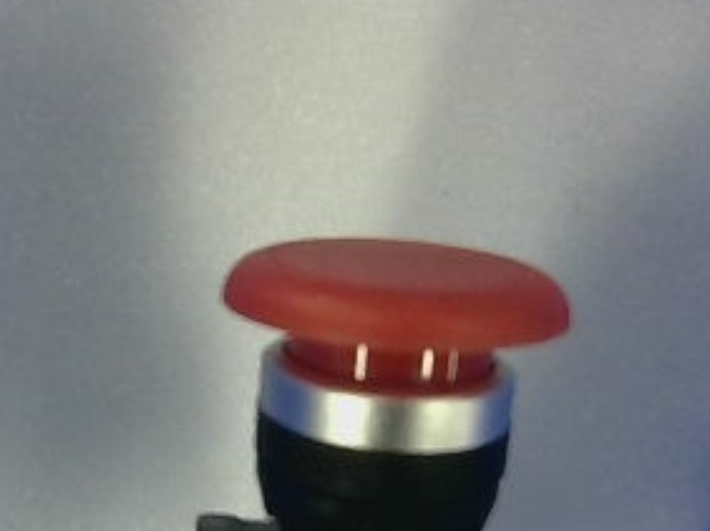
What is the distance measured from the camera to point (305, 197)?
20.4 cm

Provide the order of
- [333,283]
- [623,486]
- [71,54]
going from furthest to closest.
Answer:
1. [623,486]
2. [71,54]
3. [333,283]

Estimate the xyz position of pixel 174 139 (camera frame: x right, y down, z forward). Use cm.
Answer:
(-3.1, -2.1, 20.0)

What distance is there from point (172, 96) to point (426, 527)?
0.316 feet

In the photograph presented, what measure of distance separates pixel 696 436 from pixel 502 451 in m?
0.091

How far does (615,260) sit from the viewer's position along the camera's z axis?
0.212 m

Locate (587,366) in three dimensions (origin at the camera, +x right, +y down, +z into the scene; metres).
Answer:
(0.042, 0.018, 0.214)

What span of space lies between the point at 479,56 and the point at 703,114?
0.041 metres

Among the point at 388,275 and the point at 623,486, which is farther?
the point at 623,486

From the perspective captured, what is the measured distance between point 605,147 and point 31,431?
4.40 inches

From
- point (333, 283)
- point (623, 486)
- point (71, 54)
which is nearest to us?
point (333, 283)

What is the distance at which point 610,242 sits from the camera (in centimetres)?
21.2

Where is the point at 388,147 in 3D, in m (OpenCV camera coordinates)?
(0.006, -0.020, 0.205)

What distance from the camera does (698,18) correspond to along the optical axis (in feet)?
0.690

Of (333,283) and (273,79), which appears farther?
(273,79)

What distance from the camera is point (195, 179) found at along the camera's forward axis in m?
0.201

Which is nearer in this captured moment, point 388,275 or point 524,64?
point 388,275

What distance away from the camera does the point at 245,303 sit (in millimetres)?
136

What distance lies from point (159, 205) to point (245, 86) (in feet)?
0.081

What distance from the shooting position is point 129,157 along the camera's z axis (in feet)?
0.652

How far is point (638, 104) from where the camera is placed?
0.210 metres

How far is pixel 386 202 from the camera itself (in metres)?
0.206
